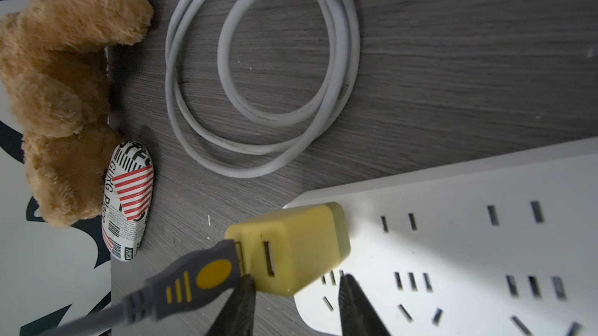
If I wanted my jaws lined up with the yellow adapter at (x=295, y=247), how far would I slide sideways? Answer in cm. Left by 0.3 cm.
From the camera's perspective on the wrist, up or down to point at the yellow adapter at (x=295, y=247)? Up.
